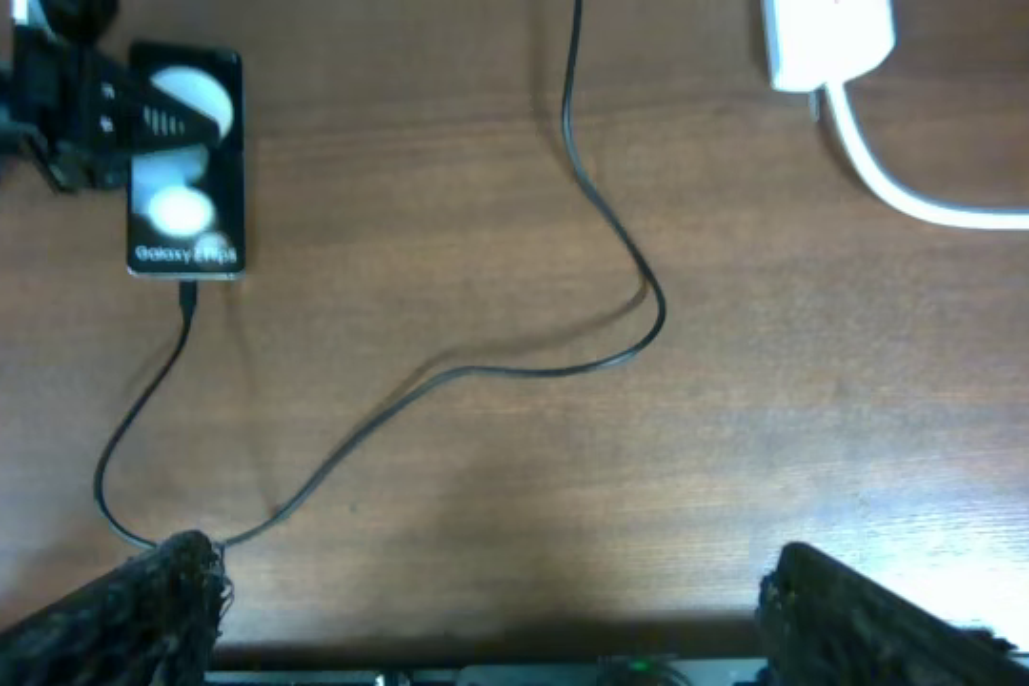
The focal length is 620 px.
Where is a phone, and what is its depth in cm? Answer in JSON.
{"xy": [185, 181], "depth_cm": 40.8}
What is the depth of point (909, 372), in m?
0.36
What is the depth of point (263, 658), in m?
0.38
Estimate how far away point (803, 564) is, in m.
0.09
